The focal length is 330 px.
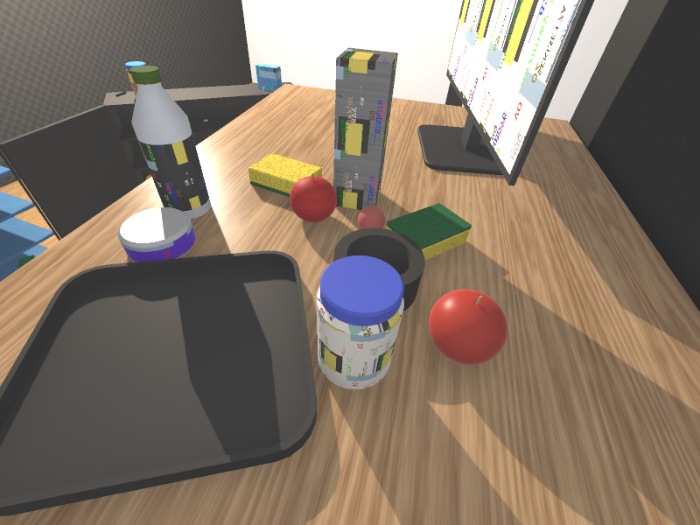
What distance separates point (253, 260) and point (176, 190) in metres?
0.156

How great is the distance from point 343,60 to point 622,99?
65.0 centimetres

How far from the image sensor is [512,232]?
51.7cm

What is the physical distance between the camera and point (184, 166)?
0.449 meters

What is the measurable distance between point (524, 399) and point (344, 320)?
7.97 inches

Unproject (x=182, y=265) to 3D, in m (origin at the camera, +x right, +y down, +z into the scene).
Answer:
(-0.205, 0.004, 0.409)

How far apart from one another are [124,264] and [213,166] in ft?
0.948

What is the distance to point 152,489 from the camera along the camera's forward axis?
0.819 ft

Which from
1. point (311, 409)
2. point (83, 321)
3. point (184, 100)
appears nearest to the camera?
point (311, 409)

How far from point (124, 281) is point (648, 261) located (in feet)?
2.307

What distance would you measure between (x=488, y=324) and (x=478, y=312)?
1.3 centimetres

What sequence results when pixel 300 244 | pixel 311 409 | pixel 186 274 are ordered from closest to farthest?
pixel 311 409
pixel 186 274
pixel 300 244

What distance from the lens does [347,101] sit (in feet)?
1.420

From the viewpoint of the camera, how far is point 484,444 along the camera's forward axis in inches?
11.24

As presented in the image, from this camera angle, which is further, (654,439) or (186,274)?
(186,274)

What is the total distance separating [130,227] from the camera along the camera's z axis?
421 mm

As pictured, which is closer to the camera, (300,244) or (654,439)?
(654,439)

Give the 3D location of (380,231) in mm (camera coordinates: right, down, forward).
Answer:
(38, -39, 420)

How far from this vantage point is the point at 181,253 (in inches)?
16.95

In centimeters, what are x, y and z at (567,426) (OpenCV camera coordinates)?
(19.5, 14.7, 30.1)

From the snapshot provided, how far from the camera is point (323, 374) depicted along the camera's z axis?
32.6 cm

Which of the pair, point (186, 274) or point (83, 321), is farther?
point (186, 274)

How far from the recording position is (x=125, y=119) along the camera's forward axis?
1.487 m
